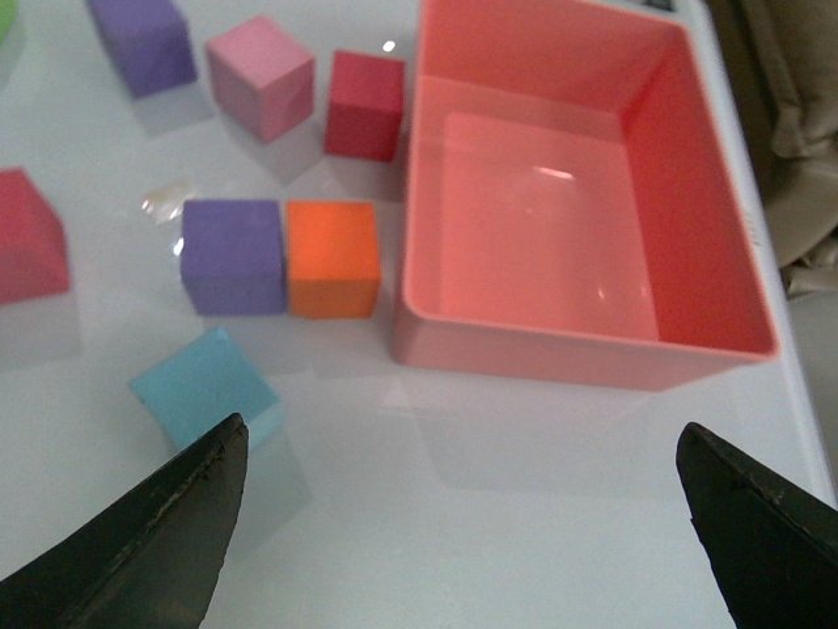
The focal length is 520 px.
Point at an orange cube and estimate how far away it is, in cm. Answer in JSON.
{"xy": [334, 257], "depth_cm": 32.6}
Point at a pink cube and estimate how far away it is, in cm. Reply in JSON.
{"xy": [259, 77], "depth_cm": 38.2}
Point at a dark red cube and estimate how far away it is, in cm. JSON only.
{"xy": [364, 106], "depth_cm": 39.1}
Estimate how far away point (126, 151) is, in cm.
40.2
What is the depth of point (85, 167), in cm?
38.8
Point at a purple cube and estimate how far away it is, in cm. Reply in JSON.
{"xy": [233, 256], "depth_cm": 30.7}
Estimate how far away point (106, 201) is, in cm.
38.0
